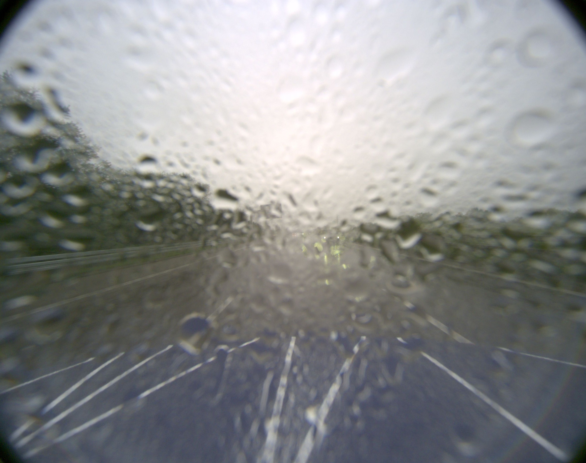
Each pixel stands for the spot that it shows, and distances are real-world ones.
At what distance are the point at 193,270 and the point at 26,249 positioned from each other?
9.18 metres

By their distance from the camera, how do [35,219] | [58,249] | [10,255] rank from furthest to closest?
[58,249] > [35,219] > [10,255]

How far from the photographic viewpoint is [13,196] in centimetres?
1207

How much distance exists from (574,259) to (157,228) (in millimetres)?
36328

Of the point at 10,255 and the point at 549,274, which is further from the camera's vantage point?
the point at 10,255

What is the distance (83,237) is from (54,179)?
156 inches

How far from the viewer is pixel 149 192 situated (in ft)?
101

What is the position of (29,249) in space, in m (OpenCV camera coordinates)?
(-13.32, 0.79, 10.34)

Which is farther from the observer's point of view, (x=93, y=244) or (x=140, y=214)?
(x=140, y=214)

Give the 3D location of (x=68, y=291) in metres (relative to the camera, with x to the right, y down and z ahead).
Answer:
(-7.04, 1.81, 6.43)

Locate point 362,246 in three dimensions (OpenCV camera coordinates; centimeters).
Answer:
(639, 119, 1921)

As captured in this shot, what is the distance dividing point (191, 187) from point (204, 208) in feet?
14.4

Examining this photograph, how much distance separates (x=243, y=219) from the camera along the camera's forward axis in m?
71.6

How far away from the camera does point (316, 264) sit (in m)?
9.51

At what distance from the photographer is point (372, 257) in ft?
71.9

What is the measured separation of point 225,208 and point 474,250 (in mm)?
64423

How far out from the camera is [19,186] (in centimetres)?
1193

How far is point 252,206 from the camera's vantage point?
53074 millimetres

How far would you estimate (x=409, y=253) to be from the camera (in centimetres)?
1288

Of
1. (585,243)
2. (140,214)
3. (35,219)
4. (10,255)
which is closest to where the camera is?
(585,243)

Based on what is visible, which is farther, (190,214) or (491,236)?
(190,214)

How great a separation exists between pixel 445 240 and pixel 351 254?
5.17 meters

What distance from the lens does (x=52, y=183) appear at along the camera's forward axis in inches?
525
